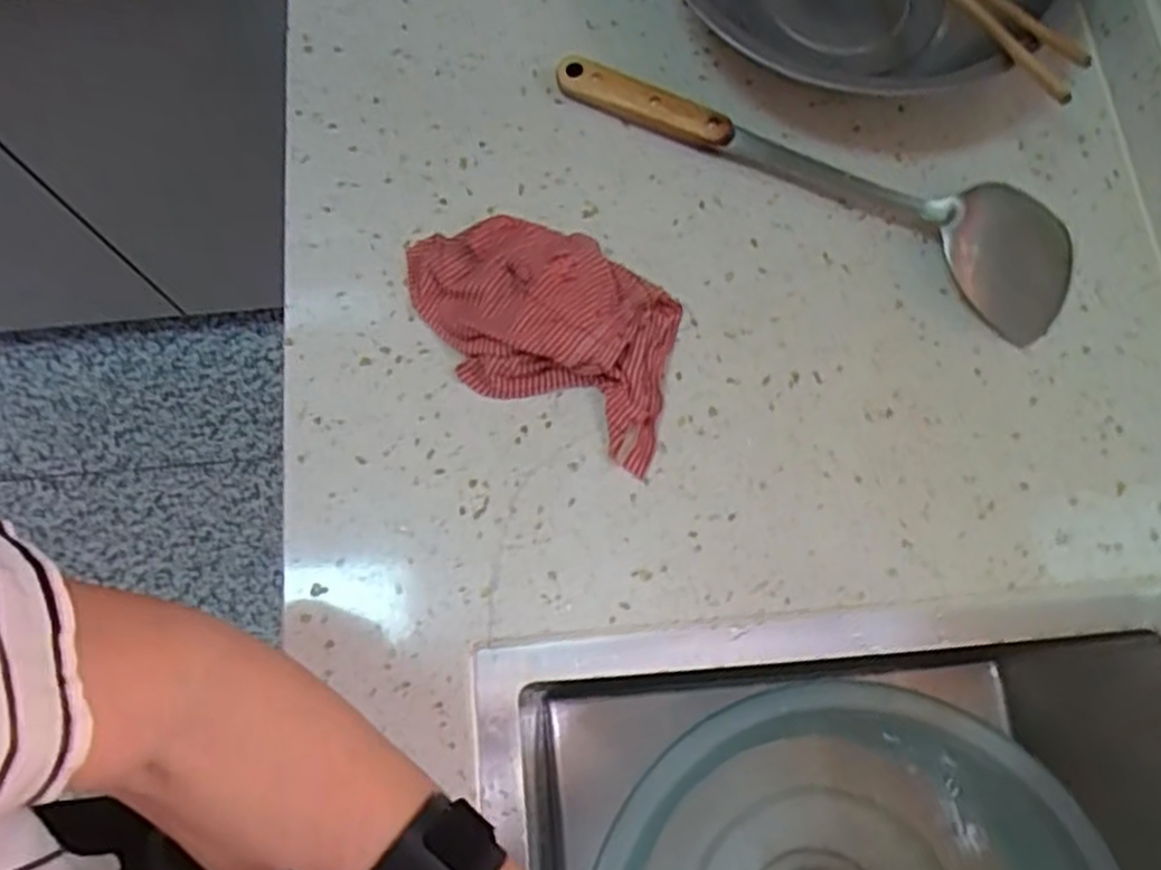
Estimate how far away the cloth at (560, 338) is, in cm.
50.8
